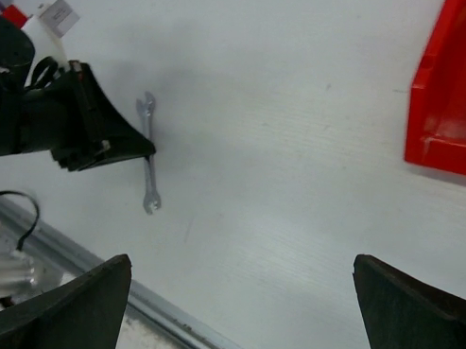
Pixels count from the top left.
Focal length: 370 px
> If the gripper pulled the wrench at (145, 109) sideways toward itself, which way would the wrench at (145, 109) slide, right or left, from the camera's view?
Right.
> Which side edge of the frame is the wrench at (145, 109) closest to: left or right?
Left.
